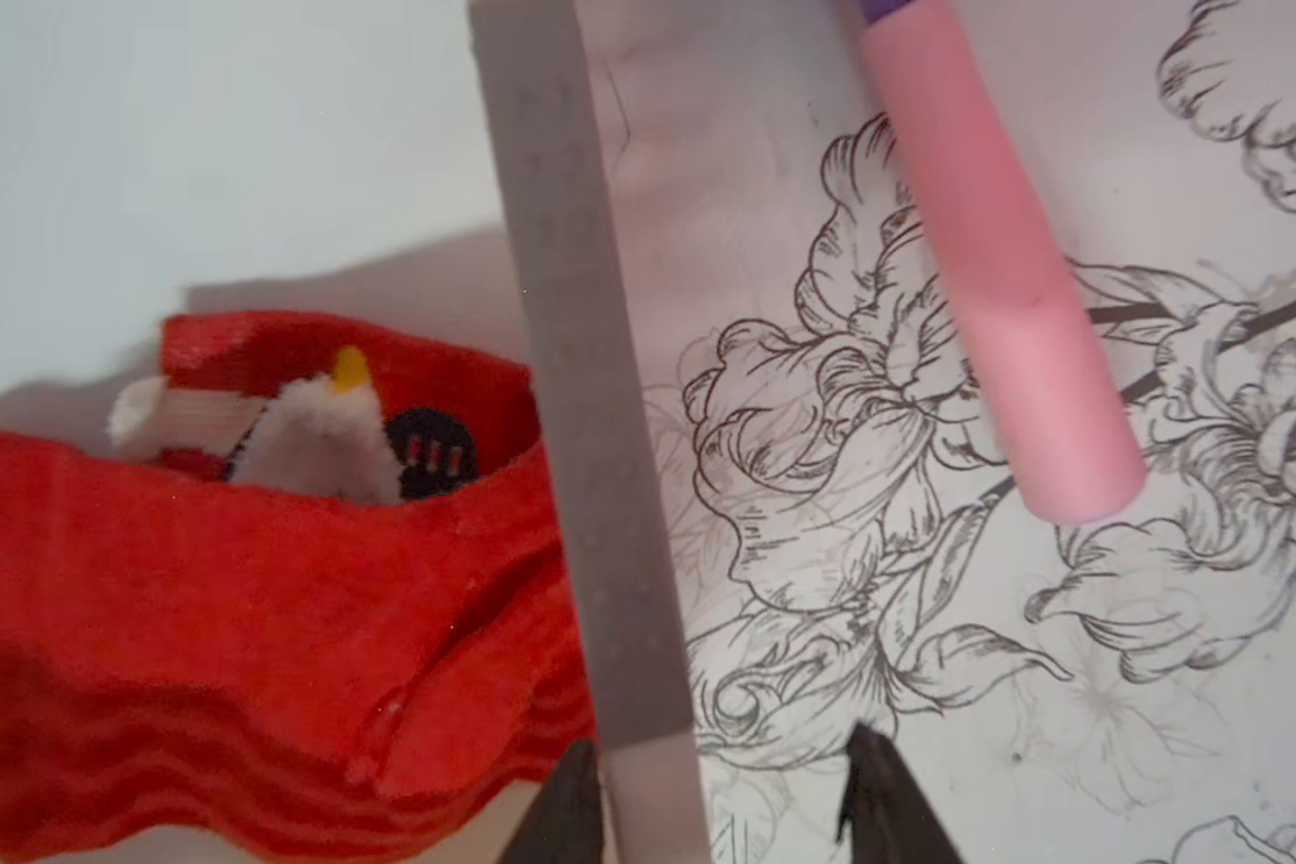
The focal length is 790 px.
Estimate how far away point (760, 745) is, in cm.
18.1
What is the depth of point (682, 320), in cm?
17.0
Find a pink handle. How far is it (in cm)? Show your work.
Pixel: (1015, 298)
Edges: (901, 9), (1099, 516)
Size in the image = √((1099 - 901)² + (516 - 9)²) = 544 px
Actual size ≈ 9.9 cm
Distance from the camera = focal length · actual size / size in the image = 790 · 9.9 / 544 = 14.4 cm
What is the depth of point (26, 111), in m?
0.152
